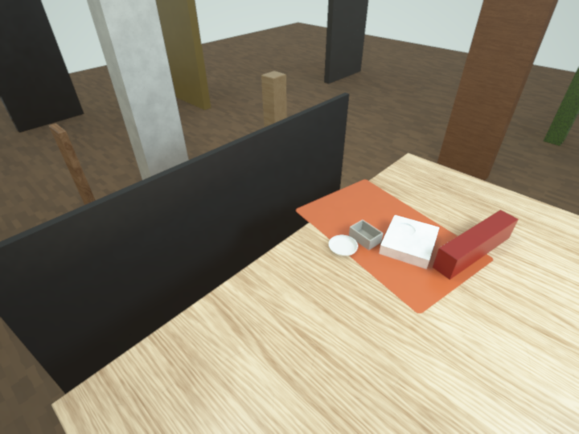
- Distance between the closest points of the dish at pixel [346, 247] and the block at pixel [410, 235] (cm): 5.2 cm
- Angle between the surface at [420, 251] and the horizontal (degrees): 1°
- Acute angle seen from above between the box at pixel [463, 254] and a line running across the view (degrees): 35°
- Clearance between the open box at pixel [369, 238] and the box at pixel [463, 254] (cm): 13.2 cm
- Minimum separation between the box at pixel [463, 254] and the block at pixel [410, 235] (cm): 1.1 cm
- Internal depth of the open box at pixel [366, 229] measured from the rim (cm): 2.8 cm
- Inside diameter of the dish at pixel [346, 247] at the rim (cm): 6.7 cm
